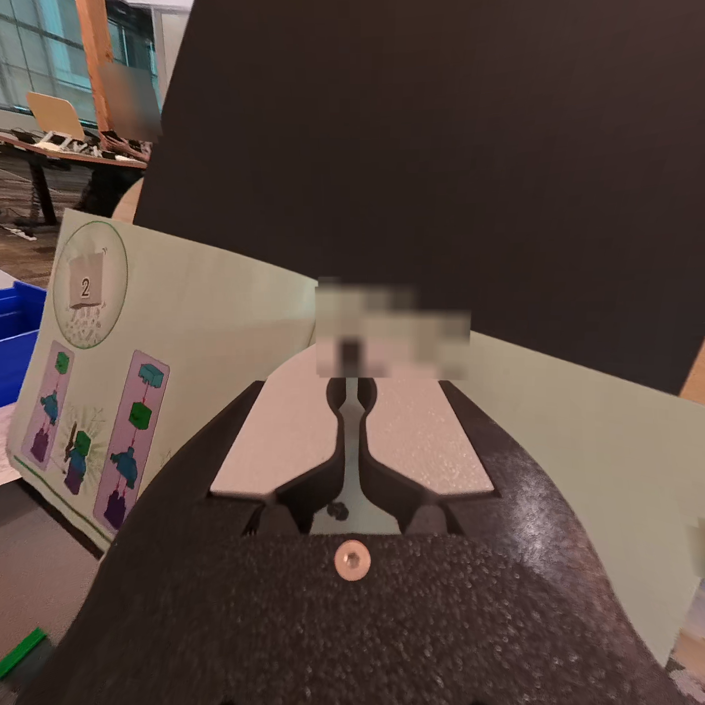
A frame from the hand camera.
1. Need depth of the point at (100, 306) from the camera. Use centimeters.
Approx. 17.1 centimeters
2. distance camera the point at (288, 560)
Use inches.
Approx. 1.9 inches
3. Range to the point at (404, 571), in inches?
Approx. 1.9 inches
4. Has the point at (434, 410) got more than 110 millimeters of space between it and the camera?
No
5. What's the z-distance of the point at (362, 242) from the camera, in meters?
Approx. 0.144 meters
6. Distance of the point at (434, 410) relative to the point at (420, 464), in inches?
Approx. 0.8 inches
